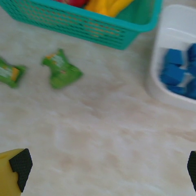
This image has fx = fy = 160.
Prompt: How far does the white tub seen at (156, 88) lie from the point of view of this shot? Reply in plain English.
Response: Close to 30.2 centimetres.

Prompt: By how much, and which way, is the white tub seen at (156, 88) off to the side of the gripper? Reply in plain English.
Response: Close to 8.7 centimetres right.

